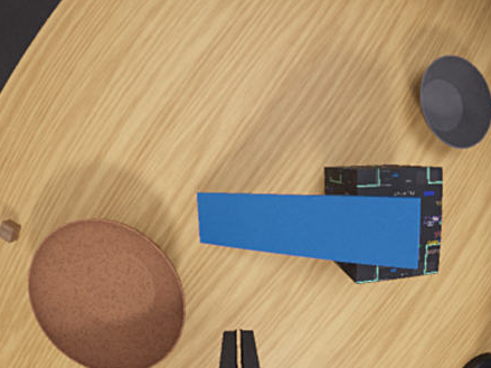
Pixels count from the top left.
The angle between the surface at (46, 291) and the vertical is 38°.
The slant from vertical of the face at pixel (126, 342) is 50°.
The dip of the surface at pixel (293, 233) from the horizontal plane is 38°.
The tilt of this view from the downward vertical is 5°.
